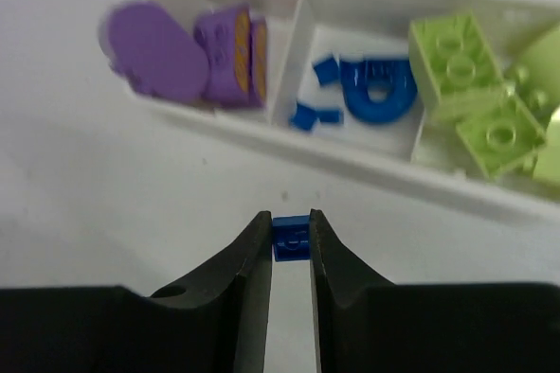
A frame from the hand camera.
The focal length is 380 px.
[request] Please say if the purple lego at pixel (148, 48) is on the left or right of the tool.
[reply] left
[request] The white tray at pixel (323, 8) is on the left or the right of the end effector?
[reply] right
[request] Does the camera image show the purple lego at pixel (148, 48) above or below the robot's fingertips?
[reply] above
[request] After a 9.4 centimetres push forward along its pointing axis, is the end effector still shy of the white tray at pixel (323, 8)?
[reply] yes
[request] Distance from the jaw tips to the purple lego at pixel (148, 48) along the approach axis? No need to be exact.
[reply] 0.10 metres
